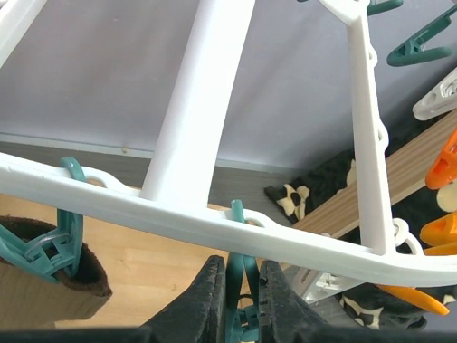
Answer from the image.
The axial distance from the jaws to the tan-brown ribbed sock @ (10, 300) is 18 mm.
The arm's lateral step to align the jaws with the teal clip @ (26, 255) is 87 mm to the left.
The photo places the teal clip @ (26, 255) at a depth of 159 mm.
